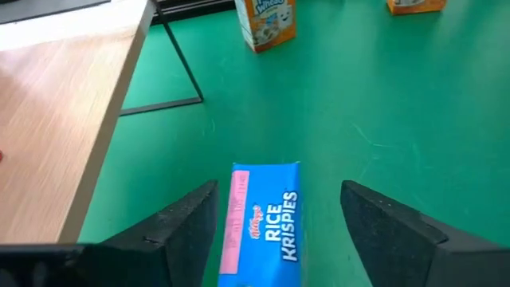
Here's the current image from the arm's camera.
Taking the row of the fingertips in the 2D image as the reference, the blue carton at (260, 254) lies below it.
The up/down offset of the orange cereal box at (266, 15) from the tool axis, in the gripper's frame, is 10 centimetres up.
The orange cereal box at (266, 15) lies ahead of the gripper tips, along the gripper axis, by 29 centimetres.
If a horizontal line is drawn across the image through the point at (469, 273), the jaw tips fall above it.
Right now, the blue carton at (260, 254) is 3 centimetres from the gripper tips.
